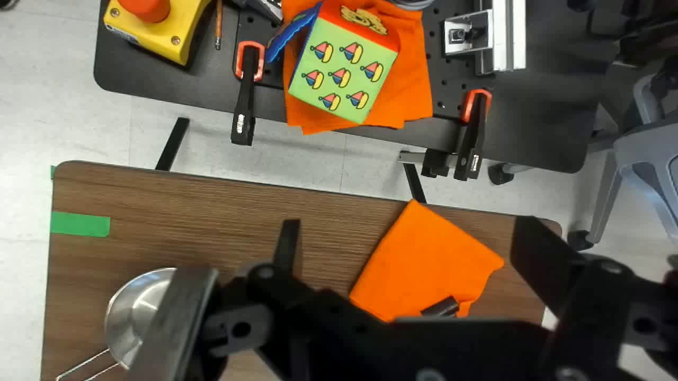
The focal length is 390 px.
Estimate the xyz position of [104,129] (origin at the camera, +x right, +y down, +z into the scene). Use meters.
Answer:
(-0.633, -0.167, 1.045)

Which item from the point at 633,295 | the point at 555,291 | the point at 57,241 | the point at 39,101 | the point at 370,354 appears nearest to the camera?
the point at 370,354

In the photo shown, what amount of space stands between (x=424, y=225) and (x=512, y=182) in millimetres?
885

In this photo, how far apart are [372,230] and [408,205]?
5.4cm

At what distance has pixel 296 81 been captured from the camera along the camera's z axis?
1.311 feet

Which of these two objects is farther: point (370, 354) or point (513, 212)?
point (513, 212)

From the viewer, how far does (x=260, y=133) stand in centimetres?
110.3

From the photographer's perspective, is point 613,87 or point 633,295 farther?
point 613,87

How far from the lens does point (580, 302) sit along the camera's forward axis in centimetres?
9.4

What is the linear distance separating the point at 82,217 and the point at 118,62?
17.9cm

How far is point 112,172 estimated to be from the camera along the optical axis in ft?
1.403

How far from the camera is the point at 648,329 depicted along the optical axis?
0.374 feet

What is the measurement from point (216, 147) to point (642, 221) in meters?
1.421

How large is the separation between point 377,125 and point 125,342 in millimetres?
390

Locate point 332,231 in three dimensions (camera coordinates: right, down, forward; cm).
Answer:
(-0.9, 4.8, 47.3)

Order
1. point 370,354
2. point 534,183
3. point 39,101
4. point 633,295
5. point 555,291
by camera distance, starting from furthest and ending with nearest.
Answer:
point 534,183 > point 39,101 > point 555,291 > point 633,295 > point 370,354

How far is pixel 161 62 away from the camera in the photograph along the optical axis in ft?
1.475

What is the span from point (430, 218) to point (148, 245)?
332 millimetres

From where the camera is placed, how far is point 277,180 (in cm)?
112.9

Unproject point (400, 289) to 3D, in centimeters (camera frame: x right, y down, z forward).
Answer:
(7.6, 12.2, 48.6)

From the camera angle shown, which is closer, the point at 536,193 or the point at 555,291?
the point at 555,291

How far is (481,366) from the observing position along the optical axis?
0.081 m

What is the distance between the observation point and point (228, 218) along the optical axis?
17.80 inches
